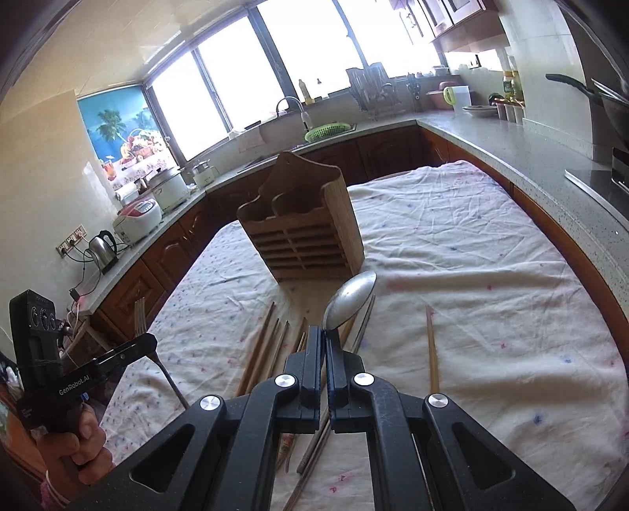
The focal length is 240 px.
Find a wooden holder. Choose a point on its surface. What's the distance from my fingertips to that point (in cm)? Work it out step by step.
Where the fingertips would meet: pixel (321, 336), depth ≈ 12.9 cm
Wooden holder: pixel (300, 222), depth ≈ 29.6 cm
Forward = object depth - fingertip depth = 29.6 - 12.9 = 16.7 cm
Right of the fingertips ≈ -2.5 cm
Down from the fingertips ≈ -9.5 cm
Distance = √(forward² + right² + down²) = √(16.7² + (-2.5)² + (-9.5)²) = 19.4 cm
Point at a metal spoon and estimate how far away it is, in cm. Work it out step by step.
Pixel: (352, 295)
Opposite edges: (337, 290), (359, 309)
Size in the image = √((359 - 337)² + (309 - 290)²) = 29 px
True size ≈ 1.4 cm
Depth = focal length · true size / size in the image = 240 · 1.4 / 29 = 11.6 cm
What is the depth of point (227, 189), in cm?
146.5
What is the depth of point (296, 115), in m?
1.54
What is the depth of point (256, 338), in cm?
31.1
